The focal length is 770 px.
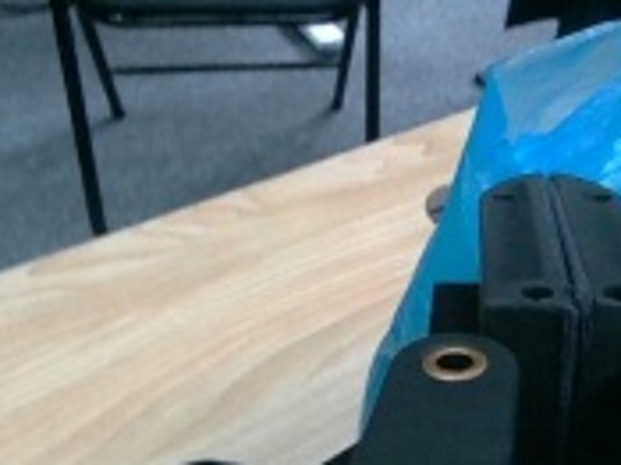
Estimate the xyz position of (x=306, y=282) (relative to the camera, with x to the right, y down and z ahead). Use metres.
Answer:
(0.000, 0.027, 0.435)

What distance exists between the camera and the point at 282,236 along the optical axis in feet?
1.520

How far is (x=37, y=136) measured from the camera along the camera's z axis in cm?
152.4

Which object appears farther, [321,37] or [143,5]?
[321,37]

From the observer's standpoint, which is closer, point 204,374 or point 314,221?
point 204,374

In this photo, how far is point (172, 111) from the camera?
5.159ft

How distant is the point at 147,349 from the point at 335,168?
172 millimetres

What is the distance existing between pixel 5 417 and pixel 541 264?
34.1cm

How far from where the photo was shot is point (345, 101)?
5.234ft

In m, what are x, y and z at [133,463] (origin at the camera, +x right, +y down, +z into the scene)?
(-0.074, 0.100, 0.359)

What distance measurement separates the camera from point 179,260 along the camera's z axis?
44.8 centimetres

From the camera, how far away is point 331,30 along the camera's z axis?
172.2 centimetres

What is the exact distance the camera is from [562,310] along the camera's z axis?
0.254 feet

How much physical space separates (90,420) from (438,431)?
33.7 cm

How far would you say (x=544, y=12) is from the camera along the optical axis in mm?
1493

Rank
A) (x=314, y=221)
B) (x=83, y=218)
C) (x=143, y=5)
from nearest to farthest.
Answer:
(x=314, y=221), (x=143, y=5), (x=83, y=218)

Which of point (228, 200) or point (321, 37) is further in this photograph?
point (321, 37)

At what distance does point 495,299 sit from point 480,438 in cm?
2.2

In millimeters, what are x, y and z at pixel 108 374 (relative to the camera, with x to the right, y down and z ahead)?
(-93, 67, 394)

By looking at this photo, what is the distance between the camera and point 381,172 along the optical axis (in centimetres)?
50.6

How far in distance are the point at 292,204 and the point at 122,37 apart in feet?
4.472

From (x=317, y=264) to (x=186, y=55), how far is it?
52.19 inches

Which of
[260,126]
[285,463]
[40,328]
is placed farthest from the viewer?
[260,126]
